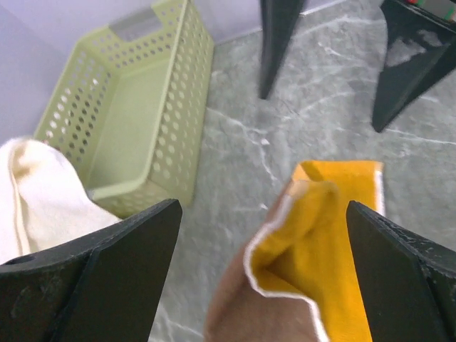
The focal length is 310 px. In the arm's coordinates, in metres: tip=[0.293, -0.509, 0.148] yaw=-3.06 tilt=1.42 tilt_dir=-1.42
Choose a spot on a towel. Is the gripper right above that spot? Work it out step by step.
Towel: pixel (287, 297)
Where the gripper would land: (332, 266)
Error right in the image ≈ -0.041 m
Error up in the image ≈ -0.022 m
Image right, in the arm's axes = (cos(yaw), sin(yaw)) = (cos(-3.06), sin(-3.06)) = (-0.997, -0.082)
Image up, in the arm's axes = (-sin(yaw), cos(yaw)) = (0.082, -0.997)
Move = error right * image right + error up * image up = -0.041 * (-0.997, -0.082) + (-0.022) * (0.082, -0.997) = (0.039, 0.025) m
New position = tip + move = (0.293, -0.509) + (0.039, 0.025) = (0.332, -0.484) m
Distance to move = sqrt(0.039^2 + 0.025^2) = 0.046 m
Lined up (within 0.02 m)? 0.046 >= 0.02, so no
